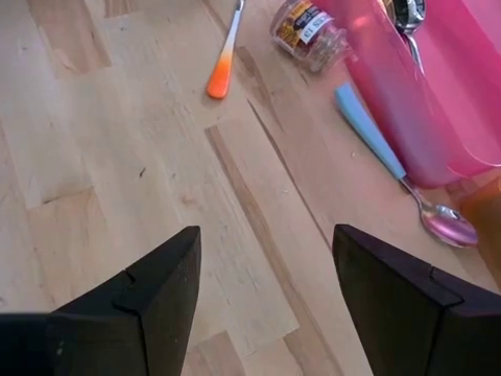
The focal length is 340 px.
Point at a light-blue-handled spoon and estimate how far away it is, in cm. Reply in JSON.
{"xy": [447, 225], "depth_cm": 24.6}
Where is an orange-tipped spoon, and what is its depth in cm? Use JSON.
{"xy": [219, 79], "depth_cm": 27.4}
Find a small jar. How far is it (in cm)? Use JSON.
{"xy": [305, 32], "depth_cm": 26.3}
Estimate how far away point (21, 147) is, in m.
0.235
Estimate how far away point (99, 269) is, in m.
0.215
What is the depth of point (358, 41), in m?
0.277
